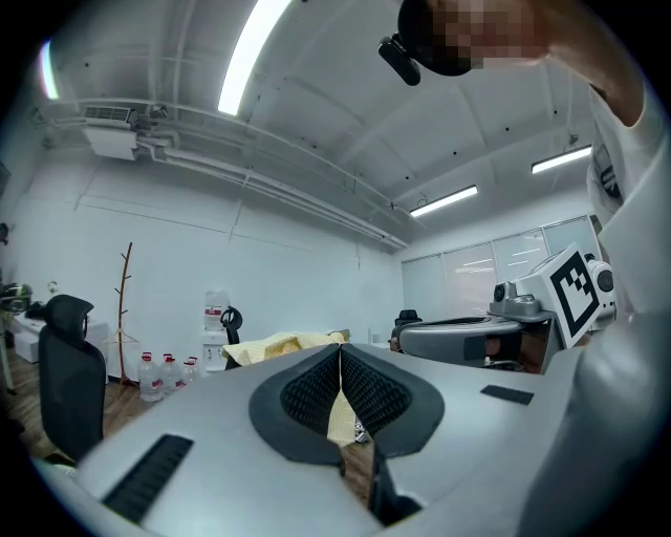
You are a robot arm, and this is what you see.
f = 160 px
yellow garment position in the image: [283, 346]
sensor-to-spot at pixel [397, 169] distance: 271 cm.
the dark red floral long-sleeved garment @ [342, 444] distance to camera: No dark red floral long-sleeved garment in view.
